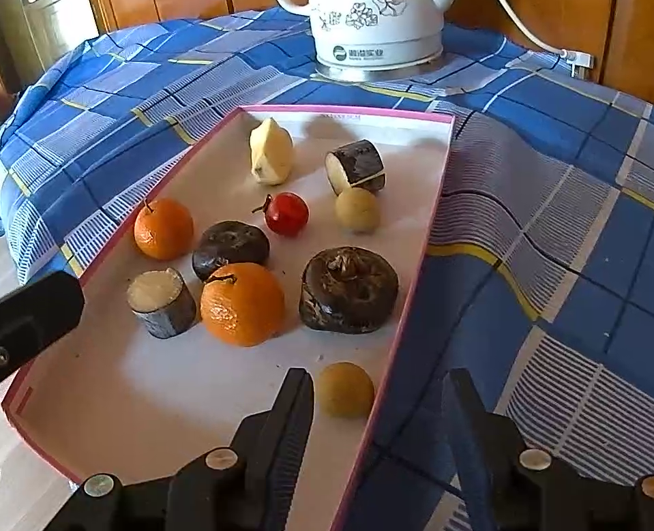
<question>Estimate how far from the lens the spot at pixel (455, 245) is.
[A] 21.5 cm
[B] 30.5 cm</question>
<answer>A</answer>
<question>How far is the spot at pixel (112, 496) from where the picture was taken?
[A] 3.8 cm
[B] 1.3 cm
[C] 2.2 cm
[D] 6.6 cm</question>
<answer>D</answer>
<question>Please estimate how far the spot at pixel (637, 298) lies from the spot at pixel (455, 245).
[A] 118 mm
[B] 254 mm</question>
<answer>A</answer>
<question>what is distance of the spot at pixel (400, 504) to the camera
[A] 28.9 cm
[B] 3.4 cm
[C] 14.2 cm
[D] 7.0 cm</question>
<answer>C</answer>
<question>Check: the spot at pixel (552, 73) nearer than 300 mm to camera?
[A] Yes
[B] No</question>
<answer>B</answer>
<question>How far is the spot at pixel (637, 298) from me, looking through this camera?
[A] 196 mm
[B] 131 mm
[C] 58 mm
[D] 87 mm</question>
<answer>A</answer>
